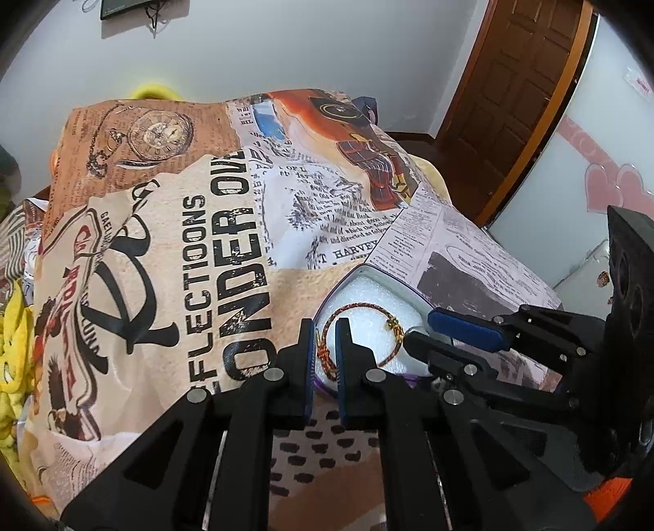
closest between the spot at pixel (509, 392) and the spot at pixel (244, 176): The spot at pixel (509, 392)
front-most of the spot at pixel (373, 56), the spot at pixel (336, 264): The spot at pixel (336, 264)
the spot at pixel (217, 108) vs the spot at pixel (370, 460) farther: The spot at pixel (217, 108)
distance from camera to the spot at pixel (154, 143): 320mm
the spot at pixel (373, 56) distance from the spot at pixel (370, 460): 1690mm
